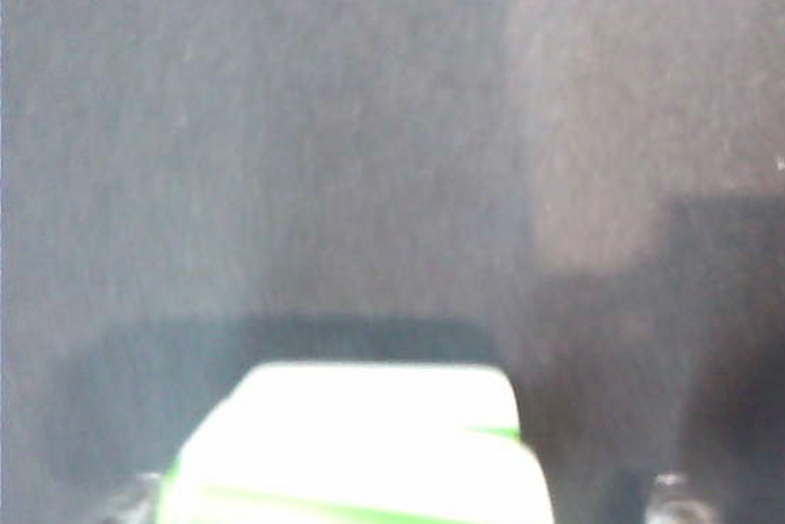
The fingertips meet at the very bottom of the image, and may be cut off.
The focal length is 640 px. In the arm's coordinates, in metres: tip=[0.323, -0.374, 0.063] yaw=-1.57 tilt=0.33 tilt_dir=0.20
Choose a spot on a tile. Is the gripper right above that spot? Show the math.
Tile: at (357, 489)
Spot straight below the gripper: (422, 439)
Offset right in the image: about -0.002 m
Offset up in the image: about 0.014 m (measured in the arm's xy plane; from this camera angle, the point appears below the landing spot)
Image right, in the arm's axes = (cos(yaw), sin(yaw)) = (cos(-1.57), sin(-1.57)) = (0.001, -1.000)
Image up, in the arm's axes = (-sin(yaw), cos(yaw)) = (1.000, 0.001)
Move = offset right * image right + offset up * image up = -0.002 * (0.001, -1.000) + 0.014 * (1.000, 0.001) = (0.014, 0.002) m
New position = tip + move = (0.323, -0.374) + (0.014, 0.002) = (0.337, -0.372) m
Distance to move = sqrt(0.014^2 + 0.002^2) = 0.014 m
Lined up (within 0.02 m)? 0.014 < 0.02, so yes
